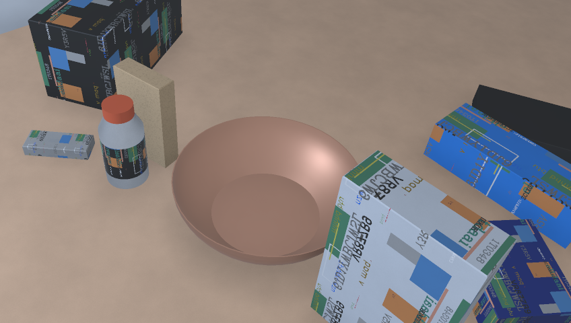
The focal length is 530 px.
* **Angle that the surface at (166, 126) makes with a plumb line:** 0 degrees
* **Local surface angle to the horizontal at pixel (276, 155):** 44 degrees
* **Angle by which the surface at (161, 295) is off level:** 0 degrees
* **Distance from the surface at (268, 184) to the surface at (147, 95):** 0.161 meters
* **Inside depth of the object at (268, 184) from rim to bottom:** 0.052 meters
